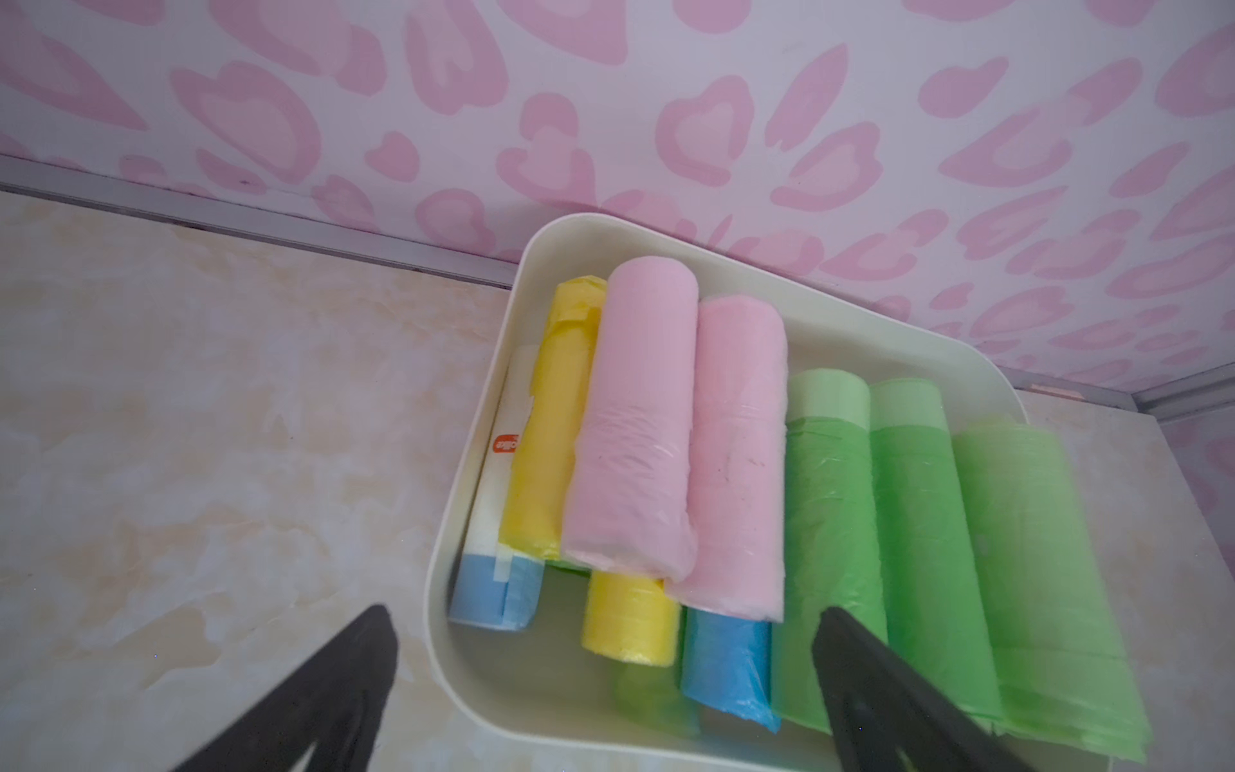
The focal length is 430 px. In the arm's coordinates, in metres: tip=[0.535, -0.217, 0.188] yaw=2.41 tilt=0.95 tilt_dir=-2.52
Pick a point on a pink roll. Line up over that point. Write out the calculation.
Pink roll: pixel (630, 428)
Going straight down, the gripper lands at: (528, 618)
Error right in the image: about 0.023 m
Error up in the image: about 0.061 m
Image right, in the arm's axes = (cos(yaw), sin(yaw)) = (cos(2.41), sin(2.41)) = (-0.744, 0.668)
Image up, in the arm's axes = (-sin(yaw), cos(yaw)) = (-0.668, -0.744)
Move = error right * image right + error up * image up = 0.023 * (-0.744, 0.668) + 0.061 * (-0.668, -0.744) = (-0.058, -0.030) m
Target = tip + move = (0.535, -0.217) + (-0.058, -0.030) = (0.477, -0.247) m
Distance to move = sqrt((-0.058)^2 + (-0.030)^2) = 0.065 m
Lined up before moving (within 0.02 m)? 0.065 >= 0.02, so no
